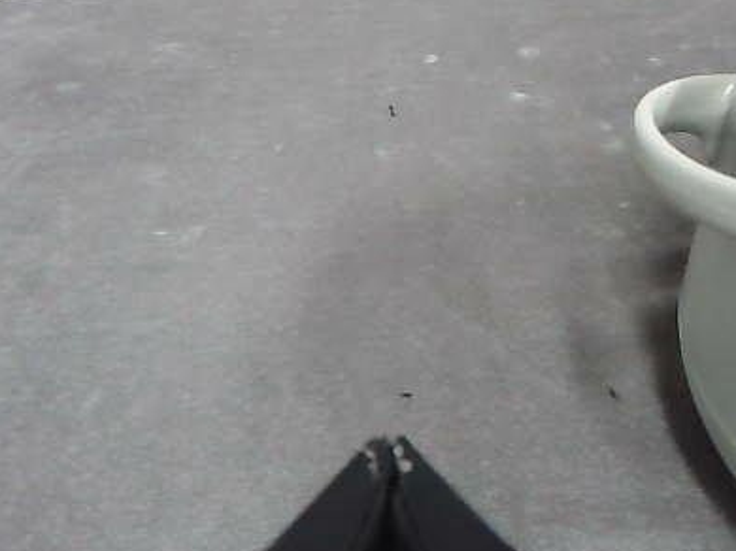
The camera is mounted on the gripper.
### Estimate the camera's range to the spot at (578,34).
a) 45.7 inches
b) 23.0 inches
b

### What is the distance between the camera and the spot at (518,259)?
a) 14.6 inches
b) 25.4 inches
a

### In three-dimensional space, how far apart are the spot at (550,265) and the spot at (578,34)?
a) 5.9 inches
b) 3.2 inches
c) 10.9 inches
c

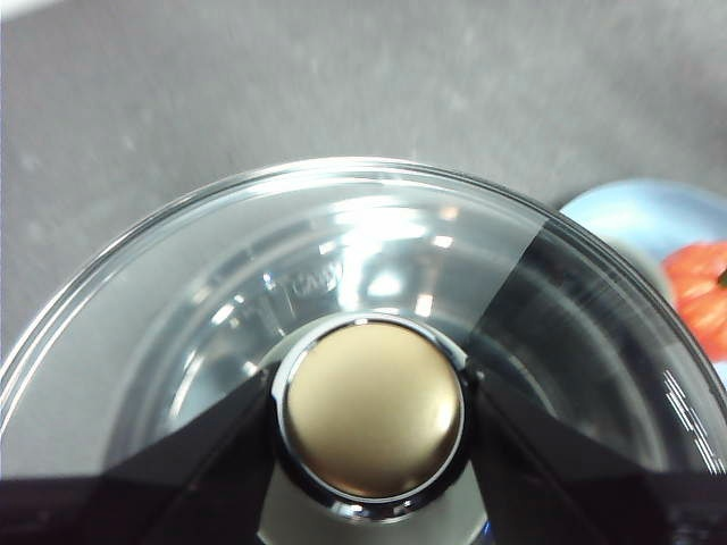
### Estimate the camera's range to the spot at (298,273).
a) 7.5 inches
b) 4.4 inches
a

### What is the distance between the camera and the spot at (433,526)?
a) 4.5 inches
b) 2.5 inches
a

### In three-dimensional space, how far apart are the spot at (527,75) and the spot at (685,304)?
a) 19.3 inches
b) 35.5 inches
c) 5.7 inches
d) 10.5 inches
d

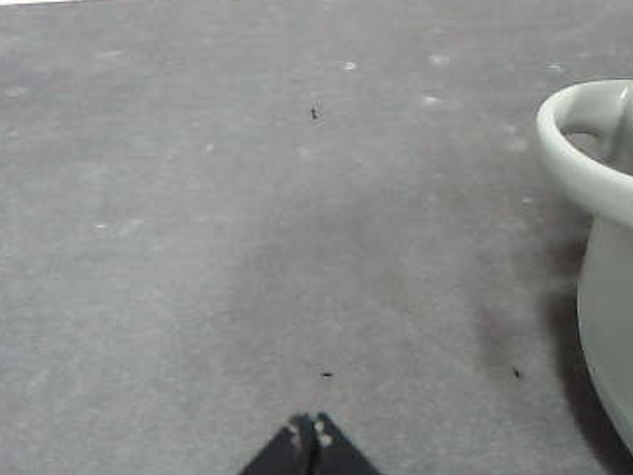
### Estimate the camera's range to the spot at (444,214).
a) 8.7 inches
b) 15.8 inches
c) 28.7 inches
b

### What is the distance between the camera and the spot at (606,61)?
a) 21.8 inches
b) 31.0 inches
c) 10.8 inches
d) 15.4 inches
a

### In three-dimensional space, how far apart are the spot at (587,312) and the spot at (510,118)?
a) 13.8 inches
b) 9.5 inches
b

